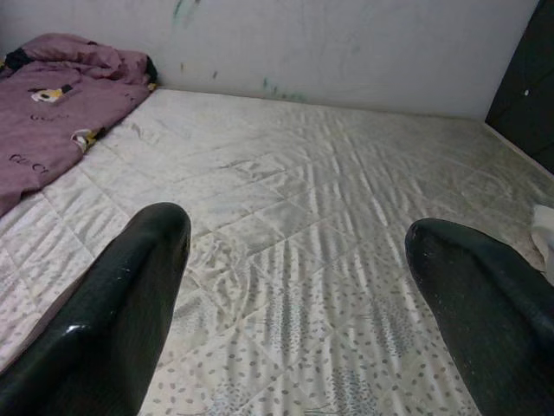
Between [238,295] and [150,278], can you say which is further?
[238,295]

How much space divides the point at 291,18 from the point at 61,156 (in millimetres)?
812

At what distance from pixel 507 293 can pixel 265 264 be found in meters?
0.534

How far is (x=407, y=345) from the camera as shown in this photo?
1.589 feet

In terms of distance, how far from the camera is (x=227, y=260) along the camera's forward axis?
587mm

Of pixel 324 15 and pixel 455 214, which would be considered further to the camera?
pixel 324 15

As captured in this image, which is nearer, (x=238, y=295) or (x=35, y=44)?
(x=238, y=295)

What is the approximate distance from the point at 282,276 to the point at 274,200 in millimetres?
216

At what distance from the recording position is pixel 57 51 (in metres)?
1.132

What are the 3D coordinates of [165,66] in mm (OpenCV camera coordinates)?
(-398, -495, 1227)

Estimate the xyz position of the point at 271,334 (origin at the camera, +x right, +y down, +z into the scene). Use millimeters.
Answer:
(-11, 172, 479)

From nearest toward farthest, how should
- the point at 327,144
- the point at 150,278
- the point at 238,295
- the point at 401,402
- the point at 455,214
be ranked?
the point at 150,278 → the point at 401,402 → the point at 238,295 → the point at 455,214 → the point at 327,144

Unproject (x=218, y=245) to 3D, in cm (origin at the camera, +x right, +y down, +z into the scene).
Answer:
(-10.6, 6.6, 61.5)

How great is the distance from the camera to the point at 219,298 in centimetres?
52.2

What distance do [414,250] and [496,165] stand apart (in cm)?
107.8

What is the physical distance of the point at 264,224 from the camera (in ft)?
2.213

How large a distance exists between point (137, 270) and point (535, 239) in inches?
32.58

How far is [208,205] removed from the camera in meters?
0.705

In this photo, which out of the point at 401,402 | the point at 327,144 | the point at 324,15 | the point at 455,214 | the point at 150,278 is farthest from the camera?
the point at 324,15

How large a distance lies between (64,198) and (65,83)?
58.9 cm

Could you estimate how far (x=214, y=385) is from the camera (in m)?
0.416

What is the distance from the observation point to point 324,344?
474 millimetres

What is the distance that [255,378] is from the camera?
1.402ft
